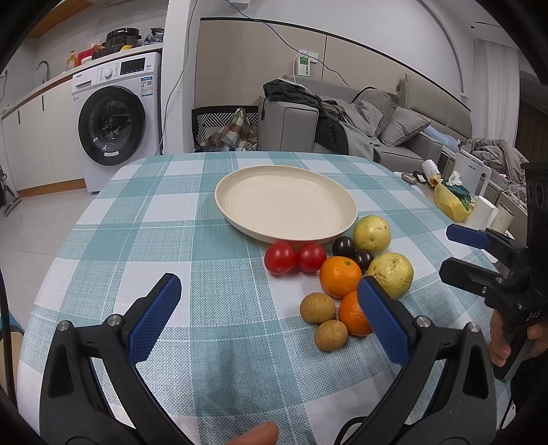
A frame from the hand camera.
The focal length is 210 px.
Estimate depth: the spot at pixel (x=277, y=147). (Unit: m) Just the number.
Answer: 1.072
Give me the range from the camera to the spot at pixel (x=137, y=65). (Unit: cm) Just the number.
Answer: 73.6
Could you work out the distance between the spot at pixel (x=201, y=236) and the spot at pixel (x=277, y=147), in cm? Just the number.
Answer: 92.3
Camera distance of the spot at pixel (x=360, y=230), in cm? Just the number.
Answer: 21.9
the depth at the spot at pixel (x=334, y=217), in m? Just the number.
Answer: 0.290
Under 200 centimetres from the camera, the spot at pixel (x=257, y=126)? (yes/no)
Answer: Yes
